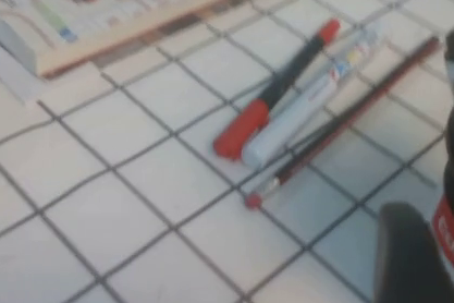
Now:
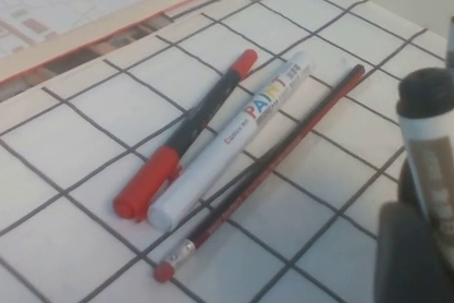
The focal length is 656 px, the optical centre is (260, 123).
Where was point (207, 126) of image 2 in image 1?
[293, 85]
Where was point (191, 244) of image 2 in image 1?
[276, 180]
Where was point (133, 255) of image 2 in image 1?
[229, 186]
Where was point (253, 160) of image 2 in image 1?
[332, 116]
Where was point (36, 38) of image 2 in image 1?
[152, 4]
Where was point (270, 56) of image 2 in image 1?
[352, 25]
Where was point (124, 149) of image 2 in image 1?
[223, 102]
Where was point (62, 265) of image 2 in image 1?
[173, 190]
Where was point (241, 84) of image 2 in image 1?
[324, 50]
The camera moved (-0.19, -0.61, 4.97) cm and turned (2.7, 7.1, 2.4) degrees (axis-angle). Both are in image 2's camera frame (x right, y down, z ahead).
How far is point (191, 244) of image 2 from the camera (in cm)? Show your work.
Match in image 1: (276, 180)
Lens distortion: small
Without the rotation = (276, 180) rotated by (-2.7, -7.1, -2.4) degrees = (197, 213)
Parallax in y = 213 - 244 = -31 px
Pixels from centre = 213 - 123 = 90 px
Depth = (focal length · move down - pixels from centre · move ahead) / parallax = (656 · (-0.61) - 90 · 4.97) / (-31) = (-400.16 - 447.3) / (-31) = -847.46 / (-31) = 27.3 cm
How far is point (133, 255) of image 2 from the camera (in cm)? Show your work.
Match in image 1: (229, 186)
Lens distortion: small
Without the rotation = (229, 186) rotated by (-2.7, -7.1, -2.4) degrees = (150, 221)
Parallax in y = 221 - 255 = -34 px
Pixels from centre = 221 - 123 = 98 px
Depth = (focal length · move down - pixels from centre · move ahead) / parallax = (656 · (-0.61) - 98 · 4.97) / (-34) = (-400.16 - 487.06) / (-34) = -887.22 / (-34) = 26.1 cm
